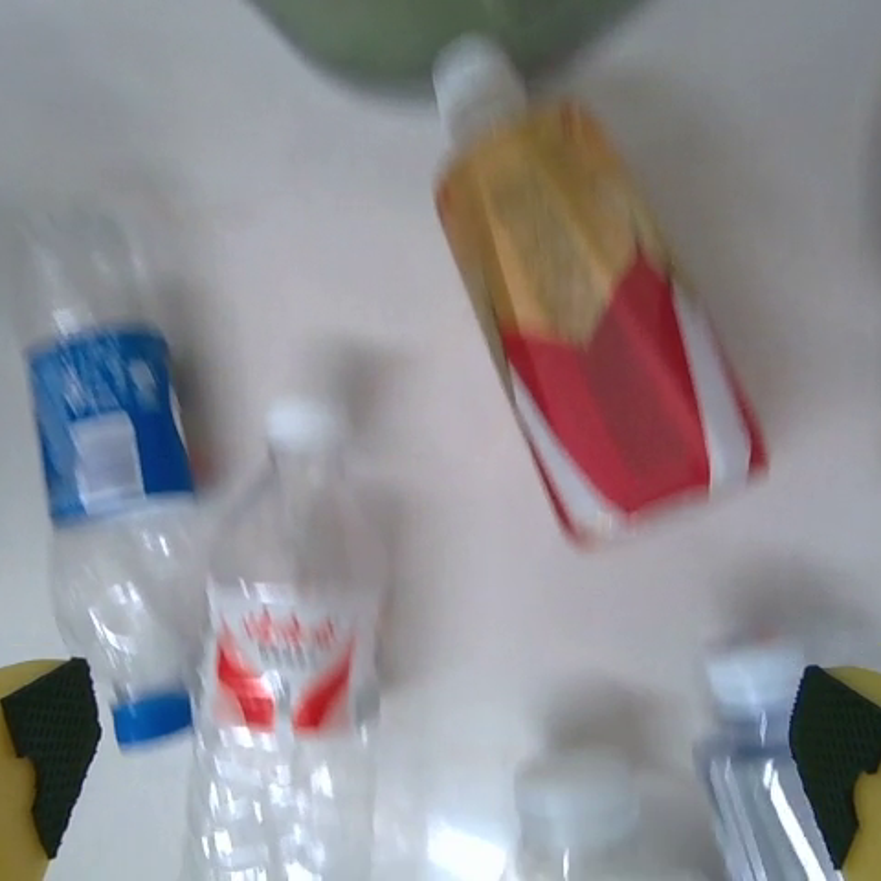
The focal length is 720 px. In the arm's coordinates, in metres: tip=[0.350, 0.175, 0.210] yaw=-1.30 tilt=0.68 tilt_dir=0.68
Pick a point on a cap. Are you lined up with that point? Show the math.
Cap: at (577, 799)
Spot straight below the gripper: (592, 602)
Error right in the picture ≈ -0.004 m
Error up in the picture ≈ -0.062 m
Picture right, in the arm's axes = (cos(yaw), sin(yaw)) = (cos(-1.30), sin(-1.30)) = (0.267, -0.964)
Picture up, in the arm's axes = (-sin(yaw), cos(yaw)) = (0.964, 0.267)
Move = error right × picture right + error up × picture up = -0.004 × (0.267, -0.964) + (-0.062) × (0.964, 0.267) = (-0.061, -0.013) m
Goal = tip + move = (0.350, 0.175) + (-0.061, -0.013) = (0.289, 0.162) m
Distance to move = √((-0.061)² + (-0.013)²) = 0.062 m
Lined up (within 0.02 m)? 0.062 ≥ 0.02, so no
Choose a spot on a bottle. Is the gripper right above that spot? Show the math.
Bottle: at (283, 769)
Spot straight below the gripper: (592, 602)
Error right in the picture ≈ -0.098 m
Error up in the picture ≈ -0.056 m
Picture right, in the arm's axes = (cos(yaw), sin(yaw)) = (cos(-1.30), sin(-1.30)) = (0.267, -0.964)
Picture up, in the arm's axes = (-sin(yaw), cos(yaw)) = (0.964, 0.267)
Move = error right × picture right + error up × picture up = -0.098 × (0.267, -0.964) + (-0.056) × (0.964, 0.267) = (-0.080, 0.080) m
Goal = tip + move = (0.350, 0.175) + (-0.080, 0.080) = (0.270, 0.255) m
Distance to move = √((-0.080)² + 0.080²) = 0.113 m
Lined up (within 0.02 m)? 0.113 ≥ 0.02, so no
